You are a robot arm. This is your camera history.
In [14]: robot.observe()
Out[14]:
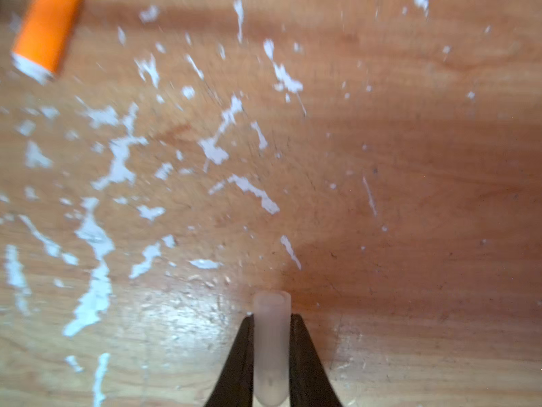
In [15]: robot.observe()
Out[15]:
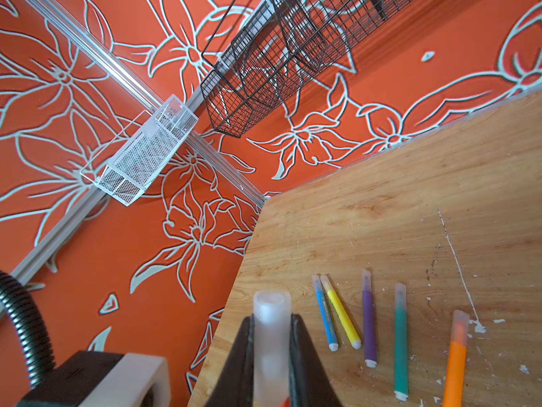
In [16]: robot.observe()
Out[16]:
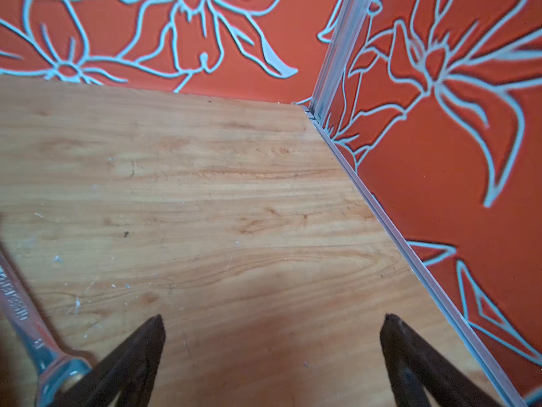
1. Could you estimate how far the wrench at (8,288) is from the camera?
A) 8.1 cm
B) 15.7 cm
B) 15.7 cm
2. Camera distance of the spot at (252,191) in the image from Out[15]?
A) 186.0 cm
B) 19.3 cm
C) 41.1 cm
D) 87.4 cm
D) 87.4 cm
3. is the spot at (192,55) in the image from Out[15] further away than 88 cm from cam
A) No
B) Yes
A) No
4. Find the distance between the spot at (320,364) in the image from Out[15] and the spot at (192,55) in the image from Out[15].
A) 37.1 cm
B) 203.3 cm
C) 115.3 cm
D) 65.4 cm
D) 65.4 cm
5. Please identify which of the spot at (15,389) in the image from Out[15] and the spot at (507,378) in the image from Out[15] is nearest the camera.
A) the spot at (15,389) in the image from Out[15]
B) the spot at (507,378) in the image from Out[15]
B) the spot at (507,378) in the image from Out[15]
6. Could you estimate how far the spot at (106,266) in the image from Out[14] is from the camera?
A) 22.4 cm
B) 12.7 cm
B) 12.7 cm
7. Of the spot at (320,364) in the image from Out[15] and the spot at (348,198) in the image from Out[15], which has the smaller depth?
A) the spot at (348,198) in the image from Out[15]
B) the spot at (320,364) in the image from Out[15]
B) the spot at (320,364) in the image from Out[15]
